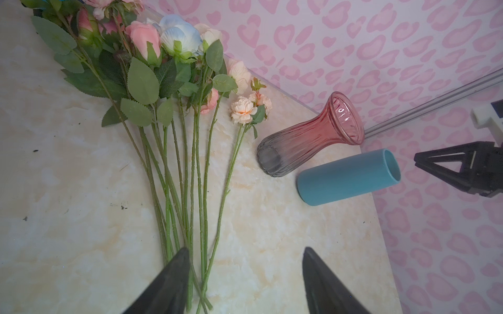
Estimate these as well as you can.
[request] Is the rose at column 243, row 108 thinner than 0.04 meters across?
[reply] No
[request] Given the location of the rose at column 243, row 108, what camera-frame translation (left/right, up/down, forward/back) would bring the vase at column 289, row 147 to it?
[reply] Left 0.097 meters, then up 0.090 meters, then forward 0.044 meters
